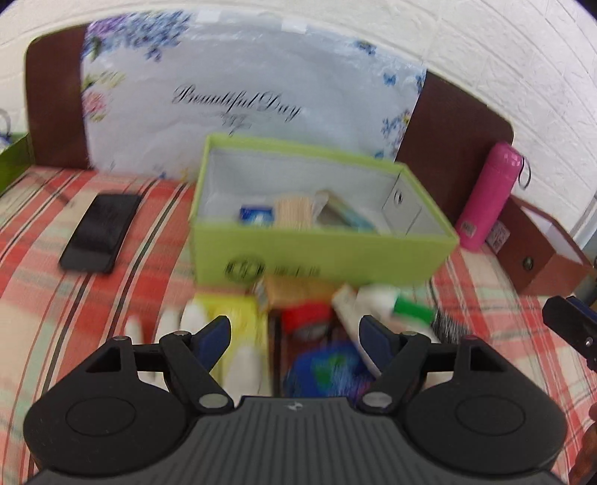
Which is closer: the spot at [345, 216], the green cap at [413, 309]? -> The green cap
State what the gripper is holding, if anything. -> Nothing
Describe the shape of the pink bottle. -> Cylindrical
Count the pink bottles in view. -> One
